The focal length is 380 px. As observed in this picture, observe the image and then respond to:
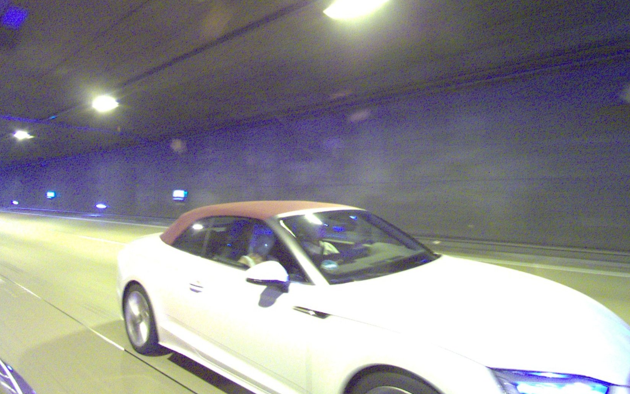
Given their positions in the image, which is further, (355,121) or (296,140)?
(296,140)

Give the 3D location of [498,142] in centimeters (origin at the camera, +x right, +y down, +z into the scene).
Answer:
(463, -135, 960)

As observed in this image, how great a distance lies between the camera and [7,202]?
3980cm

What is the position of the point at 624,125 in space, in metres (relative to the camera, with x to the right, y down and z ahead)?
(6.48, -1.46, 7.98)

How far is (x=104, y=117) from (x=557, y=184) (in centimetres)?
1726

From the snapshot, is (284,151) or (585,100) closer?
(585,100)

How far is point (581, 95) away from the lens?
27.8 feet

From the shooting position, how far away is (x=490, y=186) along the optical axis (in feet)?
31.7

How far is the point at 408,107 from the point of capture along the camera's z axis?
11204mm

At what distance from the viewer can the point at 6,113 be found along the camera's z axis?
16174mm

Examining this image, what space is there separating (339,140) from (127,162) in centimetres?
1617

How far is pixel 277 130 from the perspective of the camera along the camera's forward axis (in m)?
14.9

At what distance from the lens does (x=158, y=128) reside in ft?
62.0

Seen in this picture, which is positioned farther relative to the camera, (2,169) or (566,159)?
(2,169)

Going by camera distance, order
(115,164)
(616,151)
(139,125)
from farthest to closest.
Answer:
1. (115,164)
2. (139,125)
3. (616,151)

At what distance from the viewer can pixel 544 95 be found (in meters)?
8.94

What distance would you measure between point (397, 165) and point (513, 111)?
336cm

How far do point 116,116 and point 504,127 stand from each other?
15.0 metres

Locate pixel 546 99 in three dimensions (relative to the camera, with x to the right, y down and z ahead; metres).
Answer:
(5.43, -2.23, 8.89)

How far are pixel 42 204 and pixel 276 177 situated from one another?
28.8m

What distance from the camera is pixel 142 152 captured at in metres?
22.2

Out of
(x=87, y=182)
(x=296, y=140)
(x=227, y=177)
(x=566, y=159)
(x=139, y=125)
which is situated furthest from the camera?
(x=87, y=182)

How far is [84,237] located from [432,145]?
1213 centimetres
